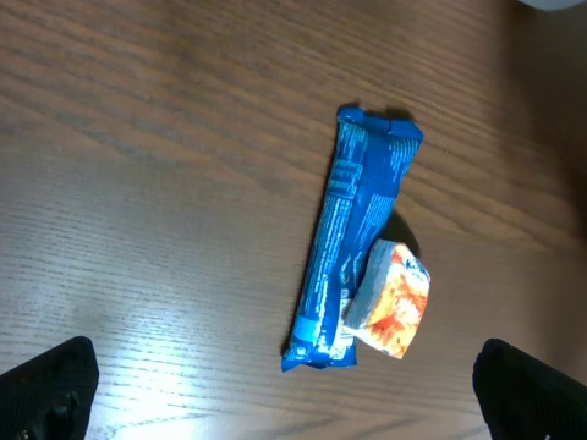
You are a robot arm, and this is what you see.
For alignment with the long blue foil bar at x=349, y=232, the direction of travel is right.
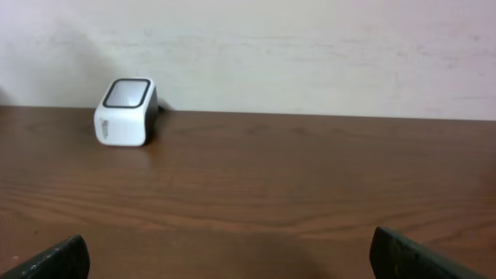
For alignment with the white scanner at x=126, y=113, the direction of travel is left.
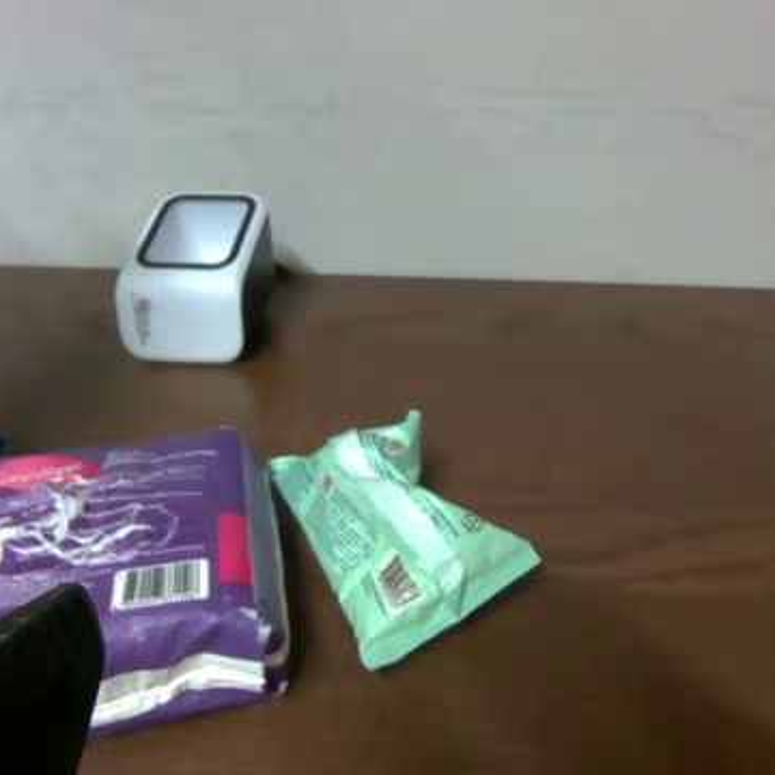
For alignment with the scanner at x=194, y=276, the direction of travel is left.
